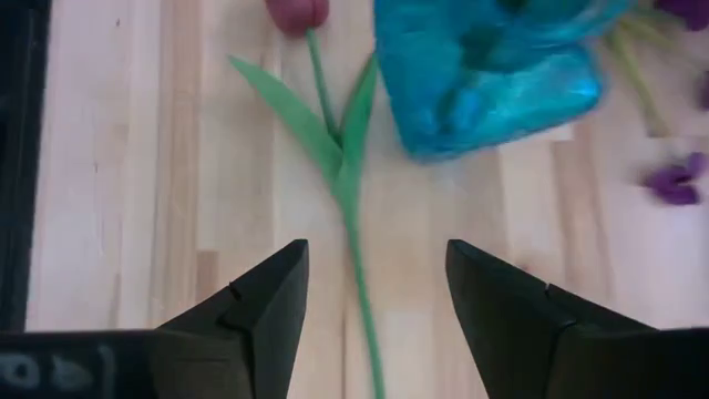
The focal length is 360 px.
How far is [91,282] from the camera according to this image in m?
0.20

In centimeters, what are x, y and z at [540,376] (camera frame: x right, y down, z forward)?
(3.3, 3.2, 6.3)

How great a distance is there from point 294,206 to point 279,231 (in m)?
0.02

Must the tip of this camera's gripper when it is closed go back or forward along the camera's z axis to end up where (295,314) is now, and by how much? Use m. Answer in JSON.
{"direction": "back", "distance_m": 0.021}

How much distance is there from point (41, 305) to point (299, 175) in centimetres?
15.9

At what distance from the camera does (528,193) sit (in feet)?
0.68

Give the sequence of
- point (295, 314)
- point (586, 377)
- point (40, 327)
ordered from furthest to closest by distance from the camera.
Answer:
point (40, 327) → point (295, 314) → point (586, 377)

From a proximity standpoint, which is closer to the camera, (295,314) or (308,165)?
(295,314)

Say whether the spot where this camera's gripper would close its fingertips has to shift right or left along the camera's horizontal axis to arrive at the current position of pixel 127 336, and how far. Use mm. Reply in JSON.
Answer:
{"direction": "left", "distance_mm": 33}

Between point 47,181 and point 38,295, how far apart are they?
0.07 meters

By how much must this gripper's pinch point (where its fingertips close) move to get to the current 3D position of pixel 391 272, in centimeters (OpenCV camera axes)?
(1.2, 2.4, 9.3)

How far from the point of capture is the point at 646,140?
8.25 inches

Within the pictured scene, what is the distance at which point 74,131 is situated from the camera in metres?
0.21

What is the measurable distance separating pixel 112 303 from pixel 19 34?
17.5 centimetres

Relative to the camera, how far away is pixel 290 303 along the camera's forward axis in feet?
0.28

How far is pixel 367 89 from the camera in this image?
0.21 meters

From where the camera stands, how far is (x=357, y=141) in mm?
211

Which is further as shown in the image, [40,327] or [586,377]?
[40,327]

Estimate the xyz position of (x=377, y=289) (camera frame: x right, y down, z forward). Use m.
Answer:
(0.014, 0.052, 0.200)

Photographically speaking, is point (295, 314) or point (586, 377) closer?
point (586, 377)

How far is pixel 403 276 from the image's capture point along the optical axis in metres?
0.20

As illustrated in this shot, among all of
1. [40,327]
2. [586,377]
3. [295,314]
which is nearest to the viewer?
[586,377]

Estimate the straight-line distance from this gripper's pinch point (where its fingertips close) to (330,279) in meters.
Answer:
0.10

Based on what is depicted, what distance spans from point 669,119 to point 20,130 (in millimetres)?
385

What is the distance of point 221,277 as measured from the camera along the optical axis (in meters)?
0.20

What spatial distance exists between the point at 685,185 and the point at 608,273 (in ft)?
0.23

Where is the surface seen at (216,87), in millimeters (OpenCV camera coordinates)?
(-81, -65, 216)
